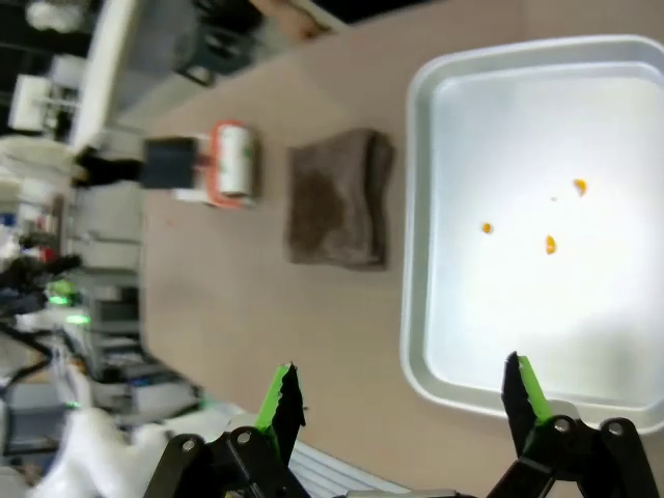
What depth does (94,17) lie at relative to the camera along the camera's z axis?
3449mm

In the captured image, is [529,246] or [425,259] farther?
[425,259]

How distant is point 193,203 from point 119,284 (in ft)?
5.344

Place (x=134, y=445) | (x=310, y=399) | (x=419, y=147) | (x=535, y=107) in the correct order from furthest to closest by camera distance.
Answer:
(x=134, y=445)
(x=310, y=399)
(x=419, y=147)
(x=535, y=107)

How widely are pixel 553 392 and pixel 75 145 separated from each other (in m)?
2.141

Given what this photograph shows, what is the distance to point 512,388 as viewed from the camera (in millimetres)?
110

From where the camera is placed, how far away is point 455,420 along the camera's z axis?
0.365 meters

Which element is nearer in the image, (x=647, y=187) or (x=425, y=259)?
(x=647, y=187)

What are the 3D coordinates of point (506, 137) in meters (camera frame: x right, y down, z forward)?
(0.178, -0.120, 0.334)

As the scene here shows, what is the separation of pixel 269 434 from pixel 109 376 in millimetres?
2254

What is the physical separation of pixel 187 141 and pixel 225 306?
11.16 inches

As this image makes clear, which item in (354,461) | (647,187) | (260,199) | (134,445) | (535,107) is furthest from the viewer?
(134,445)

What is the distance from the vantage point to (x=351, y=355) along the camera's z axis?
0.458m

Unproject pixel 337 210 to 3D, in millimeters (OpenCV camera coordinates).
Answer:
(12, -59, 452)

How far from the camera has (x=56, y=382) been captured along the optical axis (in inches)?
92.27

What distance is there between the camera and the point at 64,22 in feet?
10.581

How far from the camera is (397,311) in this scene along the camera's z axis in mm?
416

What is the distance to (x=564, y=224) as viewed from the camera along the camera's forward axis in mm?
299

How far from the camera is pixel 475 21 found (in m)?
0.345

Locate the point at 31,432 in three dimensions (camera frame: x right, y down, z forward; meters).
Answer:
(-3.901, 2.284, 3.496)

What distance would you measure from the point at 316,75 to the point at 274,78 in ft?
0.315

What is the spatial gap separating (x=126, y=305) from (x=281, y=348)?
1.916 meters

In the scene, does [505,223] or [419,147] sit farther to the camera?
[419,147]
